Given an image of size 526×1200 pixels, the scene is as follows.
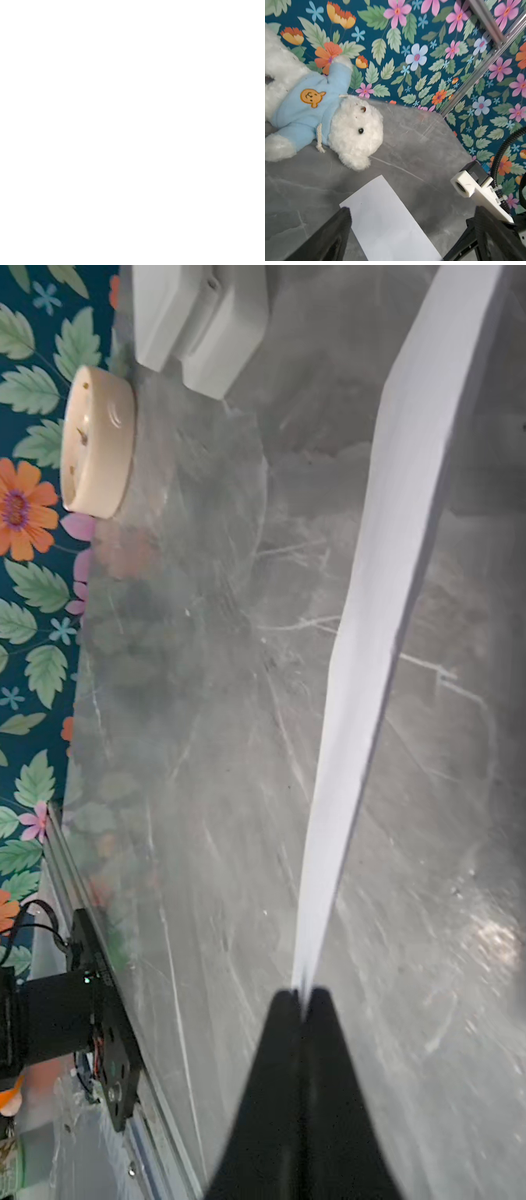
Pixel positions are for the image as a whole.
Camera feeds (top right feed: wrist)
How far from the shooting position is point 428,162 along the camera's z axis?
468 millimetres

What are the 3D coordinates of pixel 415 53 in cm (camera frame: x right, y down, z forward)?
(7.2, -24.8, 49.9)

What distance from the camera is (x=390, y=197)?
0.22 metres

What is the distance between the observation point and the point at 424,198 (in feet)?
1.20

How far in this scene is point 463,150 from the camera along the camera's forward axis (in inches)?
25.60

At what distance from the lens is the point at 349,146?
11.83 inches

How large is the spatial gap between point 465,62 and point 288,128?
2.148 feet

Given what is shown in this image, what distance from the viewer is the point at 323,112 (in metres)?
0.28

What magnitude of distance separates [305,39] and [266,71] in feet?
0.46

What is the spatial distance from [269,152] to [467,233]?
1.010ft

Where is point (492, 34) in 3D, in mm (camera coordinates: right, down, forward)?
(372, -345, 511)

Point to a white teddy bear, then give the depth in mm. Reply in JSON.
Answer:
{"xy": [309, 106], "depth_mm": 275}

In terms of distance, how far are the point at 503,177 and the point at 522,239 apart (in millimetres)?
557

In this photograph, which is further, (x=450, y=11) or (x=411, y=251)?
(x=450, y=11)

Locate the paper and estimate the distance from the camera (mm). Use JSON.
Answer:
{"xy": [390, 224], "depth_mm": 203}

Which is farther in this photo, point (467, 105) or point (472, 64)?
point (467, 105)

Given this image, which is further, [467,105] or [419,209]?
[467,105]

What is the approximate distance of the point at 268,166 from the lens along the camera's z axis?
0.854 feet

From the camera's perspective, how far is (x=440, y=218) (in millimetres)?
348
